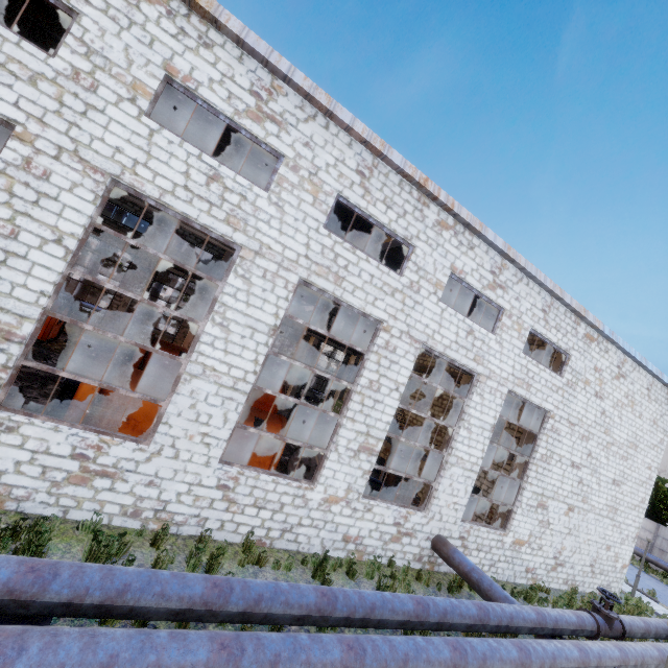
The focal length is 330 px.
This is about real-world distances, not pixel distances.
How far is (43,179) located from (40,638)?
729 cm

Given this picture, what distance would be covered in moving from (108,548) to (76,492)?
1435 millimetres

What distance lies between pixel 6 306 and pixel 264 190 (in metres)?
5.76

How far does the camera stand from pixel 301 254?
8695mm

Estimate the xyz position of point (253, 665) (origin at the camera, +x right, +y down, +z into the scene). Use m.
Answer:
(-1.04, 4.28, 4.31)

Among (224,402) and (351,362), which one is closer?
(224,402)

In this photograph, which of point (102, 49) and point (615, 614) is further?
point (615, 614)

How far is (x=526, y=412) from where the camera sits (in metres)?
14.9

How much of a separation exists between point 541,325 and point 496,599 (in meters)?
9.23

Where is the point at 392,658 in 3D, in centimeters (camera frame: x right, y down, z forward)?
(94, 519, 535)

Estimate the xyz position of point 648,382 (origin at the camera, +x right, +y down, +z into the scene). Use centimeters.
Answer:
(1578, 243, 1675)

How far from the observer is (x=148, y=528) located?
7715 mm

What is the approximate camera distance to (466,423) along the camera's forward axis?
11680mm

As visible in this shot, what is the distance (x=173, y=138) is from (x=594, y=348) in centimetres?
1723

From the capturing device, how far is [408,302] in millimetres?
10242

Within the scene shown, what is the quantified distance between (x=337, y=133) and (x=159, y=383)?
9117 mm

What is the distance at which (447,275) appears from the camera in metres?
10.8

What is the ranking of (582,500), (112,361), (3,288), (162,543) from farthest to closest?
(582,500), (112,361), (162,543), (3,288)

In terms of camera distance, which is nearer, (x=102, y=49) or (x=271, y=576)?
(x=102, y=49)

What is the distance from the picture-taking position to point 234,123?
25.8 ft

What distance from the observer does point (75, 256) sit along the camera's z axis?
22.5 feet

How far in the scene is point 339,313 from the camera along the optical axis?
29.6m

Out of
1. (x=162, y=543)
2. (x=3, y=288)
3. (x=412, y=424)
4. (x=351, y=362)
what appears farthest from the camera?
(x=351, y=362)
